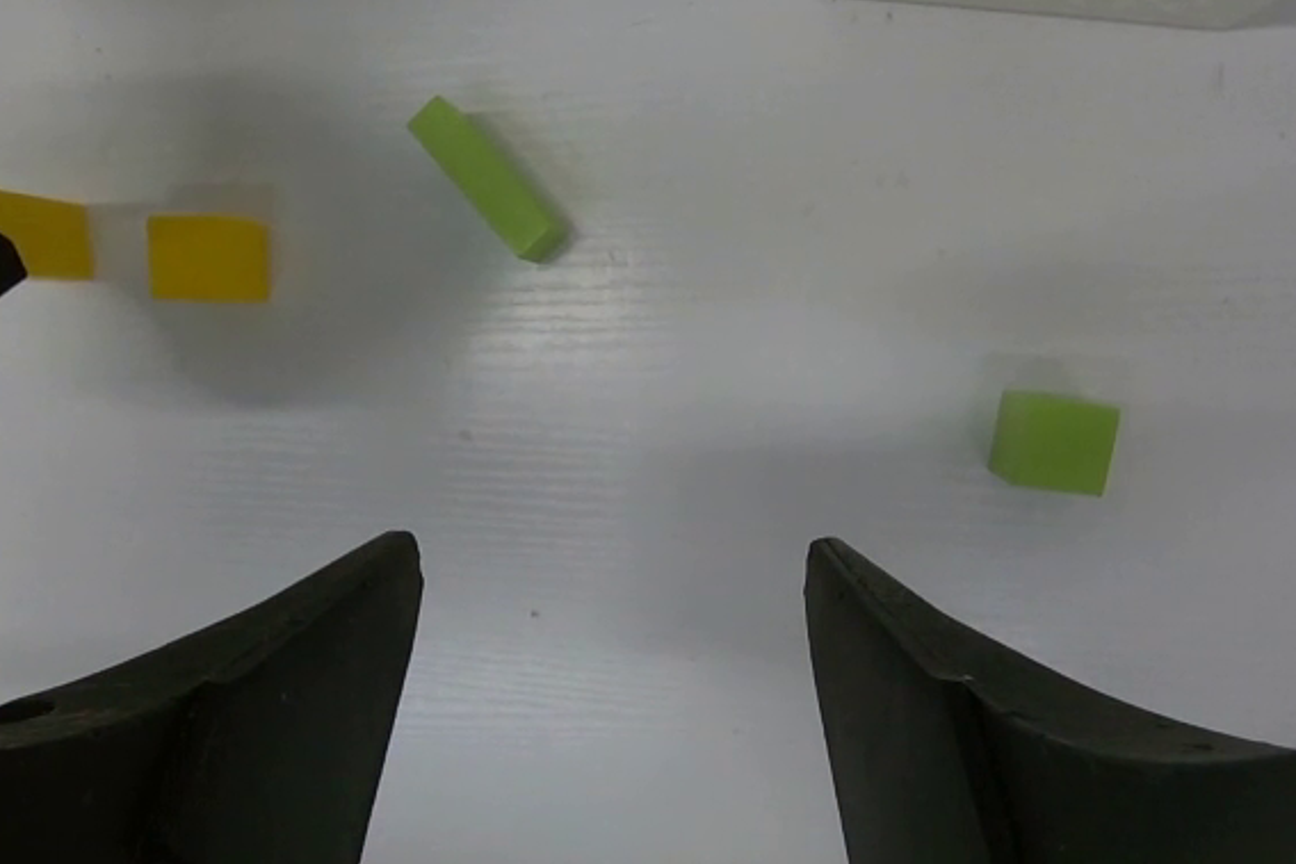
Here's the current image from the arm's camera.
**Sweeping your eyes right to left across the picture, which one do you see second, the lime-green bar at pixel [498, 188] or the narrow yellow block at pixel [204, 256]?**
the narrow yellow block

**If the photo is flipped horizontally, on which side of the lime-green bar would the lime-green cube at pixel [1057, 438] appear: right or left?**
left

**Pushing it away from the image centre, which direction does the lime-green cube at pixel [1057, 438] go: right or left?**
right

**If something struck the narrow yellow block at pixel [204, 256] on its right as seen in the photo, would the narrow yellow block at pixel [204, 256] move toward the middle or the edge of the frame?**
the edge

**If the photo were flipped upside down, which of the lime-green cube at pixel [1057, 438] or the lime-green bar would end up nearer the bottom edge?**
the lime-green bar

